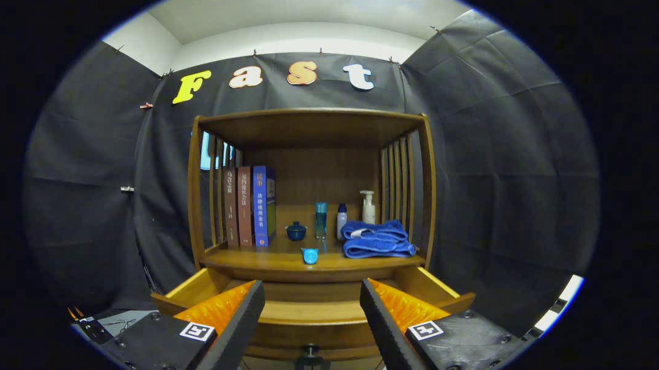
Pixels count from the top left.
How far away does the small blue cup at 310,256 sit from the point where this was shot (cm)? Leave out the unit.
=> 41.4
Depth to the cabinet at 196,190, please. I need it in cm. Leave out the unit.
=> 37.6
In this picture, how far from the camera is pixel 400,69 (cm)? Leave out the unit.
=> 123.8
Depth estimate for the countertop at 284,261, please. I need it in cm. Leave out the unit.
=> 42.4
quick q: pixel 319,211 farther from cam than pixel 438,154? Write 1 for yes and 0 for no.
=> 0
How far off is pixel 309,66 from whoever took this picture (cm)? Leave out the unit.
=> 113.0
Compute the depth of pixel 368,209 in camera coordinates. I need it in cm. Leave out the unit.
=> 65.6
